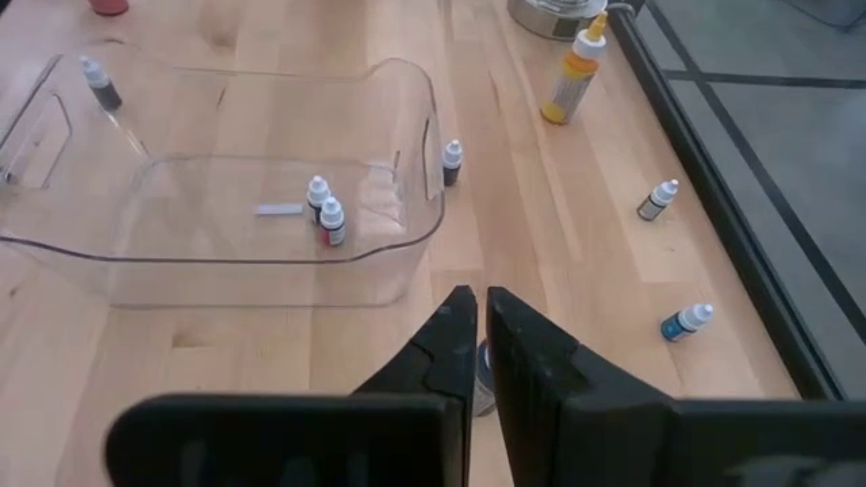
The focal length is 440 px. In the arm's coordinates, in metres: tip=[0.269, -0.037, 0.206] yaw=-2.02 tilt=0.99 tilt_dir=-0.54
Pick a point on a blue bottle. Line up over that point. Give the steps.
Blue bottle: at (686, 322)
Going straight down, the gripper lands at: (403, 462)
Offset right in the picture ~ 0.205 m
Offset up in the picture ~ 0.095 m
Picture right, in the arm's axes = (cos(yaw), sin(yaw)) = (cos(-2.02), sin(-2.02)) = (-0.434, -0.901)
Picture up, in the arm's axes = (-sin(yaw), cos(yaw)) = (0.901, -0.434)
Move = offset right * picture right + offset up * picture up = 0.205 * (-0.434, -0.901) + 0.095 * (0.901, -0.434) = (-0.003, -0.226) m
New position = tip + move = (0.269, -0.037) + (-0.003, -0.226) = (0.266, -0.263) m
Distance to move = sqrt((-0.003)**2 + (-0.226)**2) = 0.226 m
Already lined up (within 0.02 m)? 0.226 >= 0.02, so no
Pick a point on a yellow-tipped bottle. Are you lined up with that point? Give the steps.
Yellow-tipped bottle: at (587, 48)
Going straight down, the gripper lands at: (403, 462)
Offset right in the picture ~ 0.147 m
Offset up in the picture ~ 0.334 m
Picture right, in the arm's axes = (cos(yaw), sin(yaw)) = (cos(-2.02), sin(-2.02)) = (-0.434, -0.901)
Picture up, in the arm's axes = (-sin(yaw), cos(yaw)) = (0.901, -0.434)
Move = offset right * picture right + offset up * picture up = 0.147 * (-0.434, -0.901) + 0.334 * (0.901, -0.434) = (0.237, -0.277) m
New position = tip + move = (0.269, -0.037) + (0.237, -0.277) = (0.506, -0.314) m
Distance to move = sqrt(0.237**2 + (-0.277)**2) = 0.365 m
Lined up (within 0.02 m)? 0.365 >= 0.02, so no
